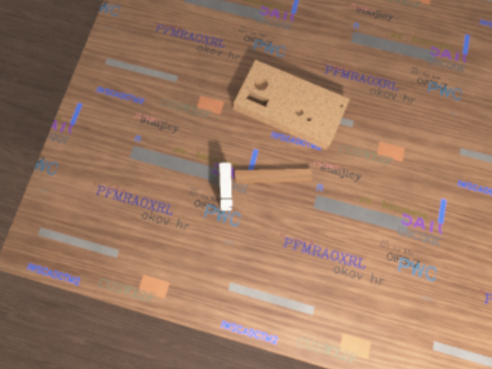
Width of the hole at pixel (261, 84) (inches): 1.0 in
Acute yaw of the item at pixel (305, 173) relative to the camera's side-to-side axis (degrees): 2 degrees
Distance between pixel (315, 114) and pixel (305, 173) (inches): 4.5 in
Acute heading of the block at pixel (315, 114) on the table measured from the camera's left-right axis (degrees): 24 degrees
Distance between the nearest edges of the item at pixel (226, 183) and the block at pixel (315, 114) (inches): 4.5 in
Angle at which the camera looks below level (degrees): 77 degrees
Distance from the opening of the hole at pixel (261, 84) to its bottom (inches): 0.5 in
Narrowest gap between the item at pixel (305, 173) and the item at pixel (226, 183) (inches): 0.4 in
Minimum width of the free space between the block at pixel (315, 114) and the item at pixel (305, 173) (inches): 2.0 in
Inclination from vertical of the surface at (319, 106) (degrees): 90 degrees
